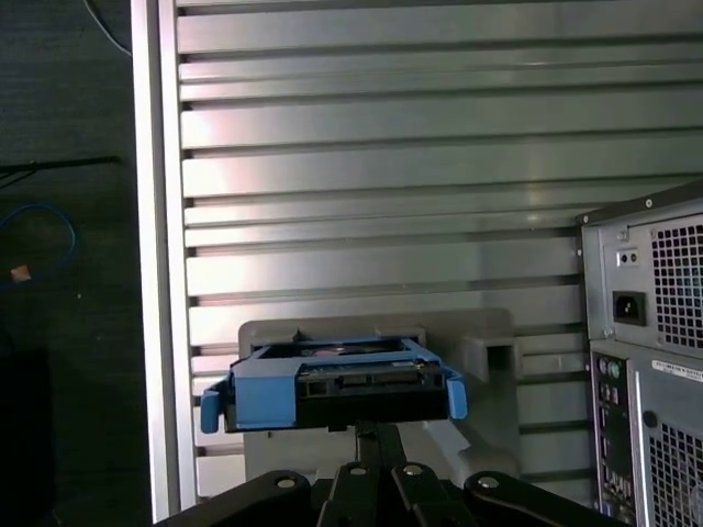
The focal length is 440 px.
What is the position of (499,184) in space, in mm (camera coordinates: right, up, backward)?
(121, 69, -356)

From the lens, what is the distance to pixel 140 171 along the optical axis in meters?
0.347

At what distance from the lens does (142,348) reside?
114.3 centimetres

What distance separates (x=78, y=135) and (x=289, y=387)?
1.283m

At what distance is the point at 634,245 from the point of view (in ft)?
1.009

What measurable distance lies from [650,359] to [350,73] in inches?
11.91

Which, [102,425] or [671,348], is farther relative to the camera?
[102,425]

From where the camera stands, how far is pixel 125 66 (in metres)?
1.179

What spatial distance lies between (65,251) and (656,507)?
1316mm

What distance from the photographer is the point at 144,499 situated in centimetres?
113.1

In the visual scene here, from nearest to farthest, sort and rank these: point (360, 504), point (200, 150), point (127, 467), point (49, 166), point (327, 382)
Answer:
point (360, 504), point (327, 382), point (200, 150), point (49, 166), point (127, 467)

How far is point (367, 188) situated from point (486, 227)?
0.102 meters

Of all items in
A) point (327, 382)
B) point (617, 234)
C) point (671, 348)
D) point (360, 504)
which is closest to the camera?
point (360, 504)

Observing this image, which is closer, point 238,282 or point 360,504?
point 360,504

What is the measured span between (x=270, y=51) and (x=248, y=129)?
0.222 feet

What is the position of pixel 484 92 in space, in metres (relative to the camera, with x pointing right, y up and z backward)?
(0.110, 0.146, -0.358)

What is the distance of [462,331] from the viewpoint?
1.134ft

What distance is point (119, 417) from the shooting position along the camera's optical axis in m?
1.135

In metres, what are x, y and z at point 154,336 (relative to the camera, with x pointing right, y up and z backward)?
(-0.157, -0.054, -0.343)

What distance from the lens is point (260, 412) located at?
187 millimetres

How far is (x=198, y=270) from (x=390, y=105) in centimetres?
20.6

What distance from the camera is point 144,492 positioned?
1131mm

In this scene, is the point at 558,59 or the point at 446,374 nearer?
the point at 446,374
